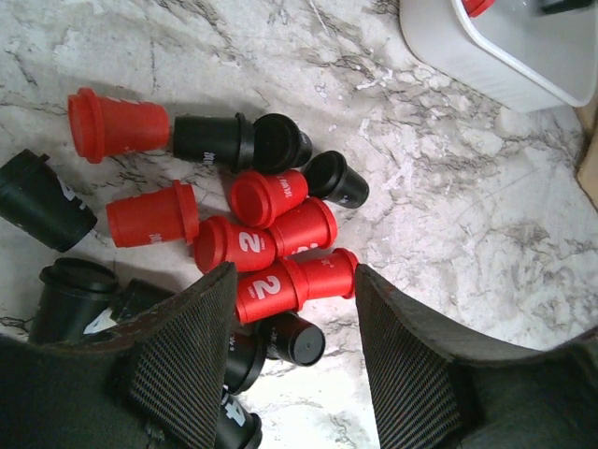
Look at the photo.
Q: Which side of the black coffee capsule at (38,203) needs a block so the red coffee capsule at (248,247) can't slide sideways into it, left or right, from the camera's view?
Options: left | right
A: right
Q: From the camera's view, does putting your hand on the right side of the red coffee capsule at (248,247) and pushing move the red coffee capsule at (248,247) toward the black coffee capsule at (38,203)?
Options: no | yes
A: yes
